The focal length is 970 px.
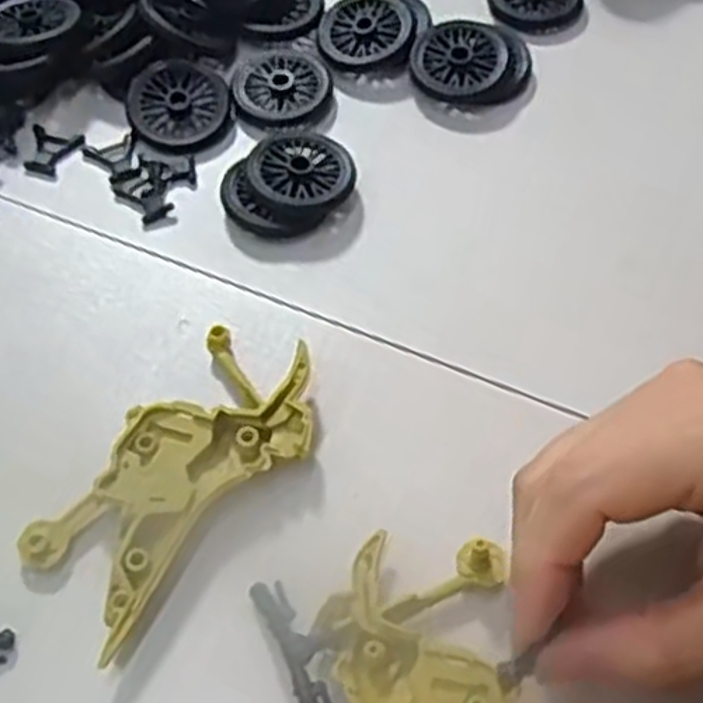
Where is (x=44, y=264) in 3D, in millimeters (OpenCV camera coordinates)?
(-107, -30, 336)

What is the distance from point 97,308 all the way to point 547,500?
180mm

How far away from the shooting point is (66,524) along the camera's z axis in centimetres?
27.8

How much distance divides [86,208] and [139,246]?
27 mm

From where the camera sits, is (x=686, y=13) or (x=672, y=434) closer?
(x=672, y=434)

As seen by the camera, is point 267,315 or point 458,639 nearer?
point 458,639

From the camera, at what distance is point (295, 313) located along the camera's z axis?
0.323 meters

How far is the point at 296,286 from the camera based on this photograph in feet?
1.091

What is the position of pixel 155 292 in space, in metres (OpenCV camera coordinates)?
(-0.067, -0.020, 0.330)

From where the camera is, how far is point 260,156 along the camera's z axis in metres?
0.344

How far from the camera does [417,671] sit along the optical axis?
0.820 ft

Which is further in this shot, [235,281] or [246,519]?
[235,281]

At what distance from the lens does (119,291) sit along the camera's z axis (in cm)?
33.1

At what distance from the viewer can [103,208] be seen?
1.136 feet

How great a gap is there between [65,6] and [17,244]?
0.333 feet

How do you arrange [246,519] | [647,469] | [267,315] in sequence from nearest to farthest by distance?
[647,469]
[246,519]
[267,315]

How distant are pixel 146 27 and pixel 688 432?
0.832 feet

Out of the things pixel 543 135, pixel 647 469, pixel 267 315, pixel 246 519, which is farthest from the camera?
pixel 543 135

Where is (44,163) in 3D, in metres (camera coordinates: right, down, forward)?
(-0.113, -0.069, 0.358)

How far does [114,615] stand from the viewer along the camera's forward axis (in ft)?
0.854

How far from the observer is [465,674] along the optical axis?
9.74 inches

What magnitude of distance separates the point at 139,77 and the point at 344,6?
0.086 metres
